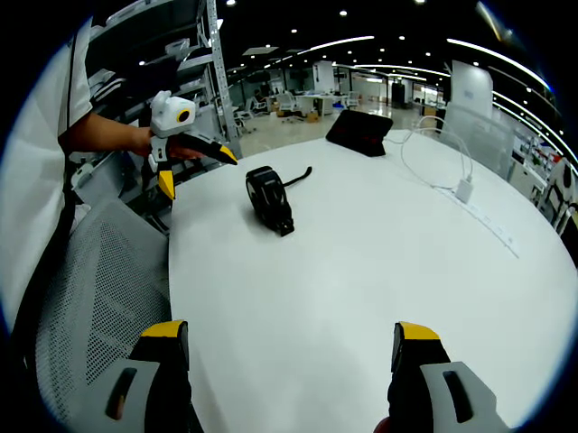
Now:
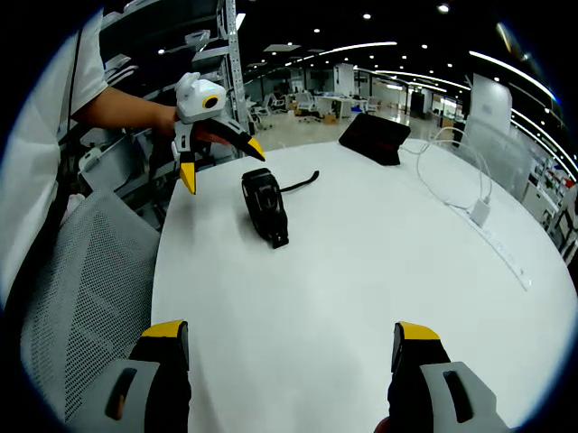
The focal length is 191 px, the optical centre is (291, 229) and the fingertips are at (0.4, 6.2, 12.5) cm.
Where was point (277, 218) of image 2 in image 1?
[282, 210]
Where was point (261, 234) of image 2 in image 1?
[268, 226]
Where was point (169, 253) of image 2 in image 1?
[180, 254]
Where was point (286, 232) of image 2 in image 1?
[291, 221]
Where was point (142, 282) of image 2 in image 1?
[156, 286]
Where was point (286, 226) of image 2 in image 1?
[291, 216]
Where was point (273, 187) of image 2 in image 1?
[277, 181]
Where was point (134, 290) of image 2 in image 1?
[149, 295]
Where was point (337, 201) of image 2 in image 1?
[332, 192]
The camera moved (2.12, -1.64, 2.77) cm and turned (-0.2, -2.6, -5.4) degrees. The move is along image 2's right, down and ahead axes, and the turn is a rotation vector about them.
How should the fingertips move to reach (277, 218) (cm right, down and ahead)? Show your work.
In image 1: (282, 210)
Lens distortion: small
Corrected for the turn = (282, 210) rotated by (0.2, 2.6, 5.4) degrees = (293, 209)
Parallax in x = 293 − 277 = 16 px
Pixels from centre = 293 − 291 = 2 px
Depth = (focal length × move right − pixels from centre × move ahead) ÷ parallax = (191 × 2.12 − 2 × 2.77) ÷ 16 = (404.92 − 5.54) ÷ 16 = 399.38 ÷ 16 = 25.0 cm
Right of the camera = (x − centre x) × depth ÷ focal length = (277 − 291) × 25.0 ÷ 191 = -1.8 cm
Down from the camera = (y − centre y) × depth ÷ focal length = (218 − 229) × 25.0 ÷ 191 = -1.4 cm
Offset = (right, down, depth) − fingertips = (-1.8, -1.4, 25.0) − (0.4, 6.2, 12.5) = (-2.2, -7.6, 12.5) cm
Between the fingers? no
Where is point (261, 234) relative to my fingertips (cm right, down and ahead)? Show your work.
In image 1: (268, 226)
Lens distortion: small
Corrected for the turn = (268, 226) rotated by (0.2, 2.6, 5.4) degrees = (277, 224)
Parallax in x = 277 − 261 = 16 px
Pixels from centre = 277 − 291 = -14 px
Depth = (focal length × move right − pixels from centre × move ahead) ÷ parallax = (191 × 2.12 − (-14) × 2.77) ÷ 16 = (404.92 − (-38.78)) ÷ 16 = 443.7 ÷ 16 = 27.7 cm
Right of the camera ≈ -4.5 cm
Down from the camera ≈ 0.8 cm
Offset = (right, down, depth) − fingertips = (-4.5, 0.8, 27.7) − (0.4, 6.2, 12.5) = (-4.9, -5.4, 15.2) cm
Between the fingers? no
